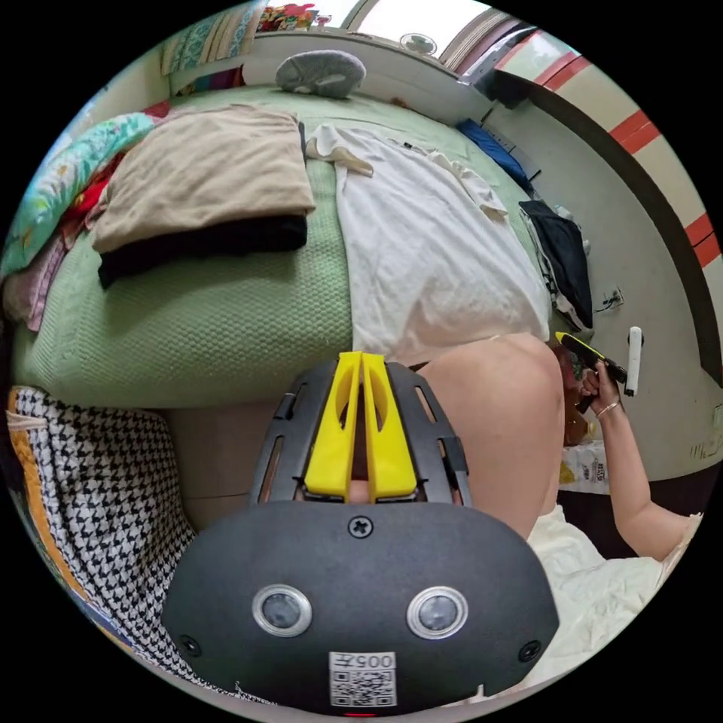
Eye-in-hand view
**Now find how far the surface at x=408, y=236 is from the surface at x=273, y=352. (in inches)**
12.3 inches.

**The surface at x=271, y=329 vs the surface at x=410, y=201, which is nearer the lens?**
The surface at x=271, y=329.

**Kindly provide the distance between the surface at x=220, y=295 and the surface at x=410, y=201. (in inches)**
16.7 inches.

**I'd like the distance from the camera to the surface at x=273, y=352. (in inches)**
10.5 inches.

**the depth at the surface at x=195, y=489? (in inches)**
22.3 inches.

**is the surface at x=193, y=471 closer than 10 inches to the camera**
No.

